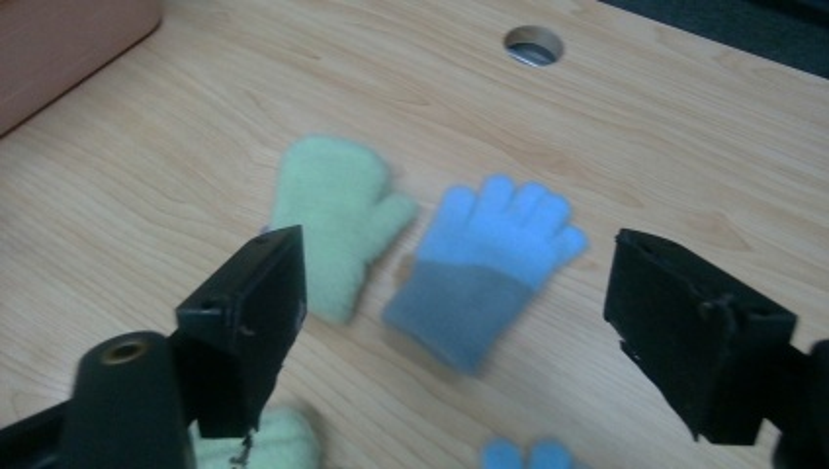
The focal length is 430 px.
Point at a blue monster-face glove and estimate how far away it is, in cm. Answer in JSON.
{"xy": [501, 239], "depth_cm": 25.1}
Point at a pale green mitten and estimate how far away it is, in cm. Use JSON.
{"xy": [337, 200], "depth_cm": 24.8}
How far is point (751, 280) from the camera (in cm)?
25.1
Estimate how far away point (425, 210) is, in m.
0.272
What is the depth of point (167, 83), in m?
0.321
